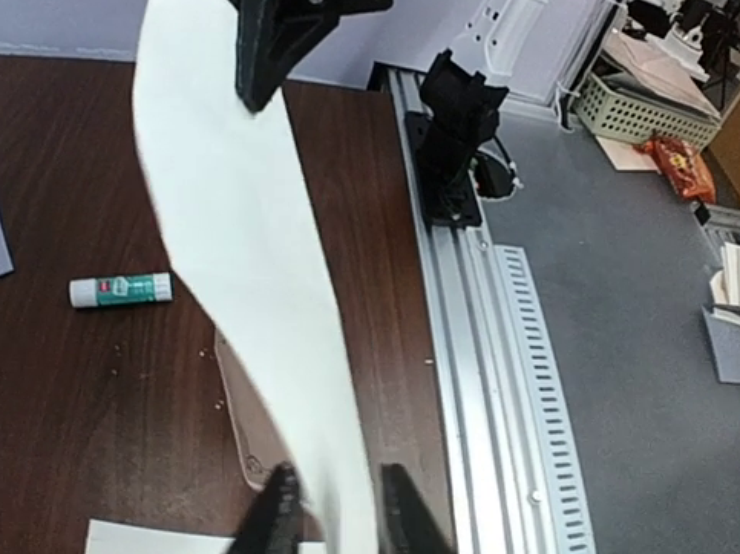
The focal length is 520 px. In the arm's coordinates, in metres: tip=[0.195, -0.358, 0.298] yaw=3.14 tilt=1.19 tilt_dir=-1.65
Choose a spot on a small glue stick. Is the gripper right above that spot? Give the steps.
Small glue stick: pixel (126, 288)
Going straight down, the gripper lands at: (328, 502)
Gap right in the picture ≈ -0.136 m
Gap up in the picture ≈ 0.214 m
Picture right, in the arm's axes = (cos(yaw), sin(yaw)) = (cos(3.14), sin(3.14)) = (-1.000, 0.002)
Picture up, in the arm's axes = (-sin(yaw), cos(yaw)) = (-0.002, -1.000)
Move = gap right × picture right + gap up × picture up = -0.136 × (-1.000, 0.002) + 0.214 × (-0.002, -1.000) = (0.136, -0.214) m
New position = tip + move = (0.195, -0.358) + (0.136, -0.214) = (0.331, -0.572) m
Length of the move = √(0.136² + (-0.214)²) = 0.254 m
Lined up (within 0.02 m)? 0.254 ≥ 0.02, so no
